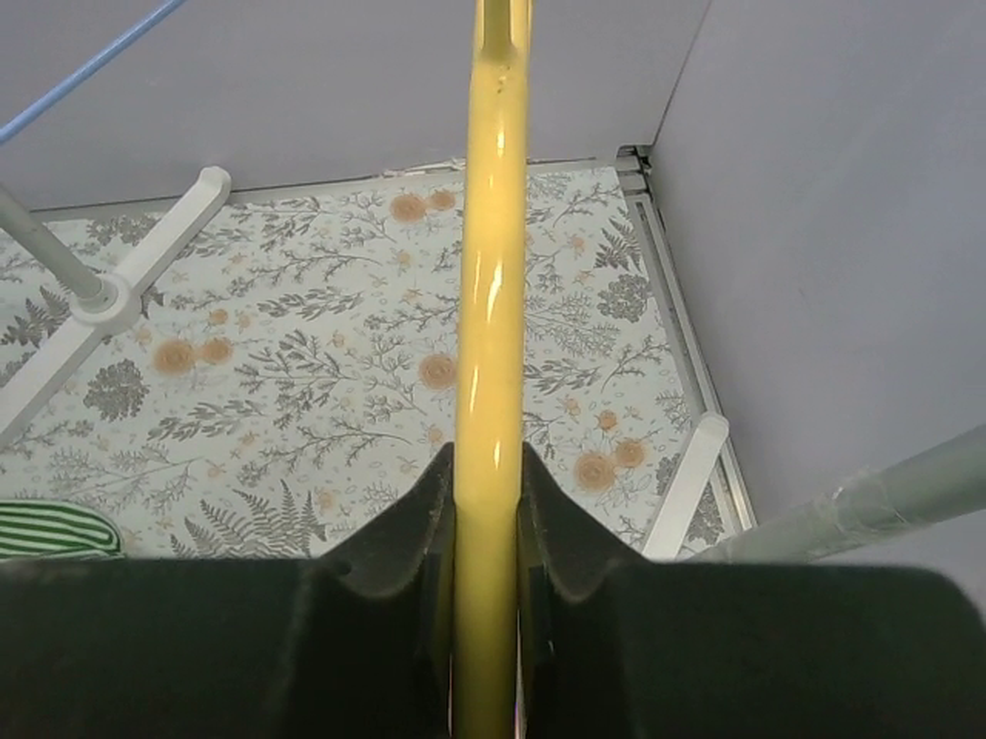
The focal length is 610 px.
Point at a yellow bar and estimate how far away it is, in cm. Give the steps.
Location: (490, 322)
Edge pixels: (460, 368), (522, 370)
Apparent span = sqrt((522 - 460)^2 + (370 - 368)^2) = 62 px
Actual span ≈ 1.1 cm
Distance from the camera = focal length * actual span / apparent span = 610 * 1.1 / 62 = 10.8 cm
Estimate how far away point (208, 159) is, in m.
0.653
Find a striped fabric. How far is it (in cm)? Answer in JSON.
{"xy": [36, 527], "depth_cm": 52.5}
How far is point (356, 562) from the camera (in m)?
0.076
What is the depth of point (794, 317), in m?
0.516
